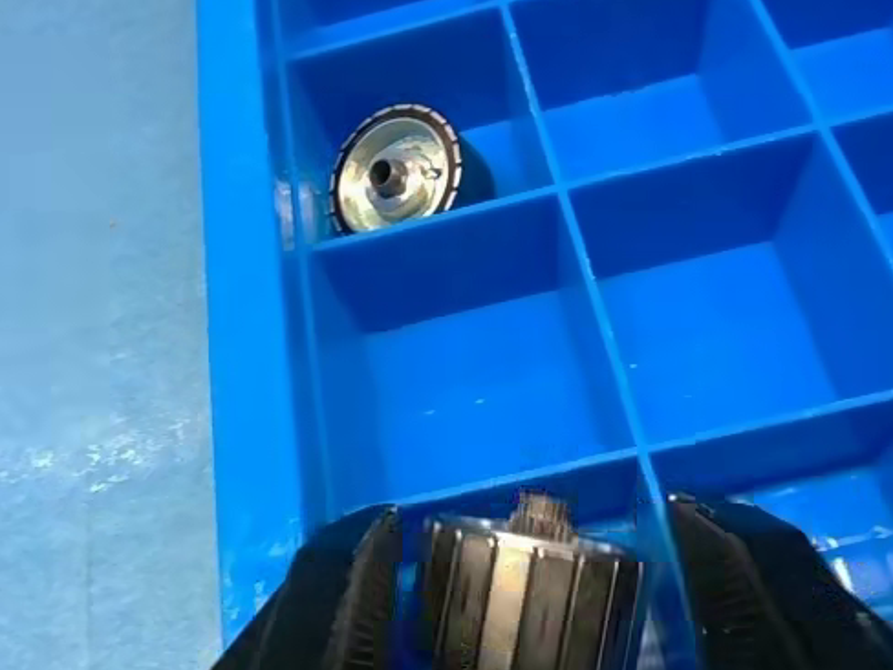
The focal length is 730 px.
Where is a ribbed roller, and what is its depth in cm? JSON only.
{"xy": [537, 606], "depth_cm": 10.5}
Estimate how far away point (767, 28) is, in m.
0.138
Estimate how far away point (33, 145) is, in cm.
22.7
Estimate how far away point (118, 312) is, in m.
0.195
